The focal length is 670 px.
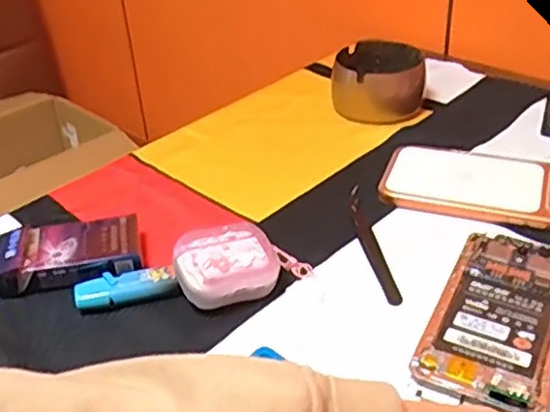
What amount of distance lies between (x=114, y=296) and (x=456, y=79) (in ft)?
1.421

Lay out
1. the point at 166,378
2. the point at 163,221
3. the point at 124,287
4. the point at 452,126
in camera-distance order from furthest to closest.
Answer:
the point at 452,126
the point at 163,221
the point at 124,287
the point at 166,378

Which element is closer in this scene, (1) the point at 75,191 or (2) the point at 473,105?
(1) the point at 75,191

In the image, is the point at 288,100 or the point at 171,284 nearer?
the point at 171,284

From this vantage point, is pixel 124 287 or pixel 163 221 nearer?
pixel 124 287

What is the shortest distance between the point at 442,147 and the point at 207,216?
0.208 meters

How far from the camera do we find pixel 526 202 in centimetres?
50.1

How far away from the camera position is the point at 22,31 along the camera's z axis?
1.310 m

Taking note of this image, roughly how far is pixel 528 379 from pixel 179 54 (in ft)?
4.234

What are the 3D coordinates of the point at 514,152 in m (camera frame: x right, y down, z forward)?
(0.201, -0.045, 0.578)

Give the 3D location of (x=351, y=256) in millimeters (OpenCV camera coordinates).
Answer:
(54, 36, 477)

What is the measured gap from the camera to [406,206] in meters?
0.519

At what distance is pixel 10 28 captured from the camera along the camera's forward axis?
4.246 ft

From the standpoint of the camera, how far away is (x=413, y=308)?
43.1 cm

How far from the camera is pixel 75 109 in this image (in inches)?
47.28

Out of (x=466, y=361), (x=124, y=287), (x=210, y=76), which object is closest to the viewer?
(x=466, y=361)

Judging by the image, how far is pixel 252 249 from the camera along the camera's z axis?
17.43 inches

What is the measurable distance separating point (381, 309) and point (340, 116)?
264 mm

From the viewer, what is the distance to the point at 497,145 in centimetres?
59.3

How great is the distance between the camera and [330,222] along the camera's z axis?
50.7 centimetres

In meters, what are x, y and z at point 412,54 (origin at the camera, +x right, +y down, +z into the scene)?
(0.136, -0.151, 0.680)

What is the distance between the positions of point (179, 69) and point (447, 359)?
1.270 metres

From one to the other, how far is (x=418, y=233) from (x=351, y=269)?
2.47 inches
